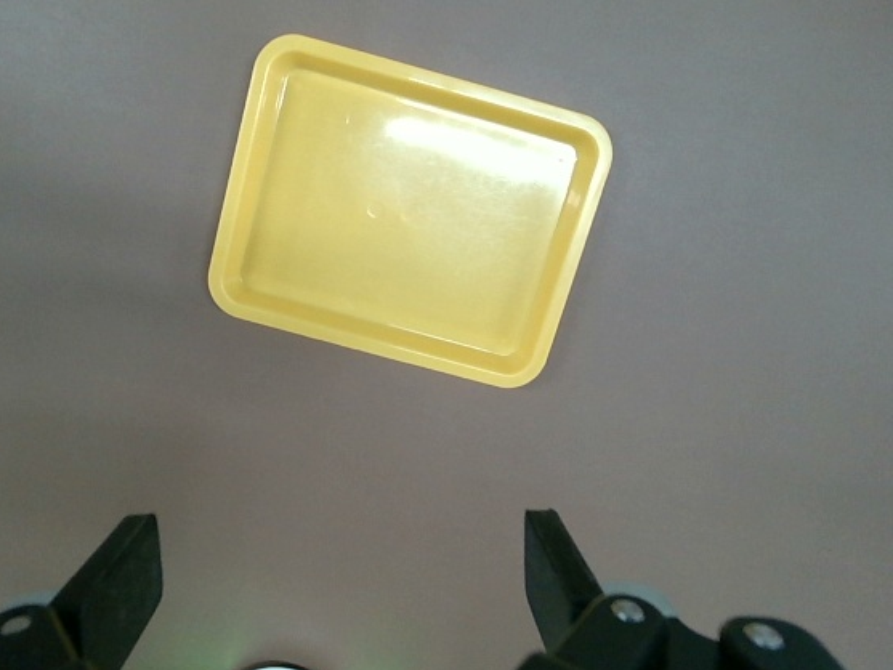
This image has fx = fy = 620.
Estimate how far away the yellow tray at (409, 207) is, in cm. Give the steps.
Actual span ~ 33.1 cm
Edges: (232, 166), (578, 259)
Span in the image = sqrt((578 - 232)**2 + (259 - 166)**2) = 358 px
Distance = focal length * actual span / span in the image = 620 * 33.1 / 358 = 57.3 cm
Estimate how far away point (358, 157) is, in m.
0.590
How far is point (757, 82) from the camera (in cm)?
56.6
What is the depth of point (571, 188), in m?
0.587
